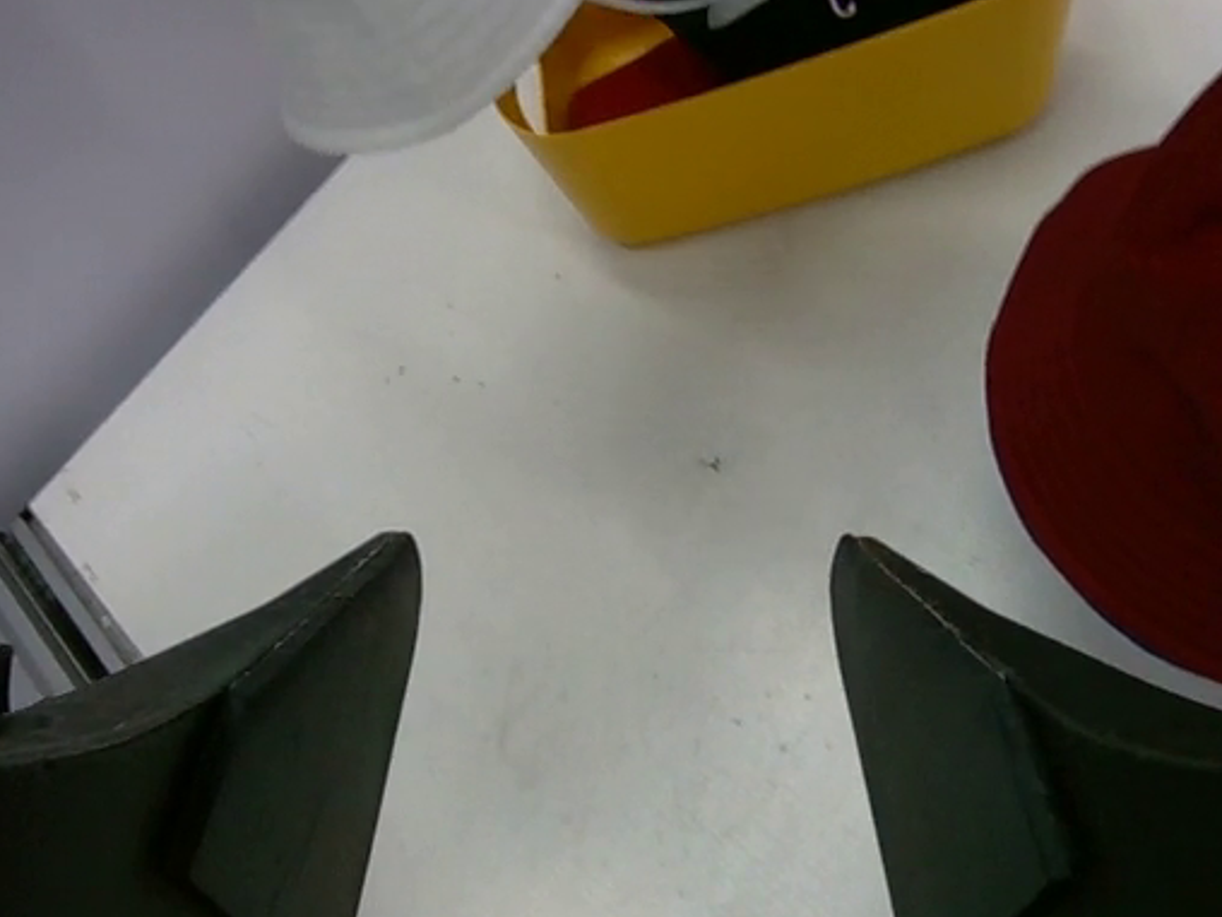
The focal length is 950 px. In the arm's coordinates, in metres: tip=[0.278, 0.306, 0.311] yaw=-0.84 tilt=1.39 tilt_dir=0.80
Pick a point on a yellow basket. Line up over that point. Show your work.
Yellow basket: at (953, 80)
Where the gripper would land: (861, 794)
Gap right in the image ≈ 0.091 m
Gap up in the image ≈ 0.317 m
Image right, in the arm's axes = (cos(yaw), sin(yaw)) = (cos(-0.84), sin(-0.84)) = (0.667, -0.745)
Image up, in the arm's axes = (-sin(yaw), cos(yaw)) = (0.745, 0.667)
Move = gap right × image right + gap up × image up = 0.091 × (0.667, -0.745) + 0.317 × (0.745, 0.667) = (0.297, 0.144) m
Goal = tip + move = (0.278, 0.306) + (0.297, 0.144) = (0.575, 0.450) m
Distance to move = √(0.297² + 0.144²) = 0.330 m
Already lined up (within 0.02 m)? 0.330 ≥ 0.02, so no
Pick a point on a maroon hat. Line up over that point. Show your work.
Maroon hat: at (1194, 350)
Where the gripper would land: (861, 794)
Gap right in the image ≈ 0.121 m
Gap up in the image ≈ 0.081 m
Image right, in the arm's axes = (cos(yaw), sin(yaw)) = (cos(-0.84), sin(-0.84)) = (0.667, -0.745)
Image up, in the arm's axes = (-sin(yaw), cos(yaw)) = (0.745, 0.667)
Move = gap right × image right + gap up × image up = 0.121 × (0.667, -0.745) + 0.081 × (0.745, 0.667) = (0.141, -0.036) m
Goal = tip + move = (0.278, 0.306) + (0.141, -0.036) = (0.419, 0.270) m
Distance to move = √(0.141² + (-0.036)²) = 0.146 m
Already lined up (within 0.02 m)? 0.146 ≥ 0.02, so no
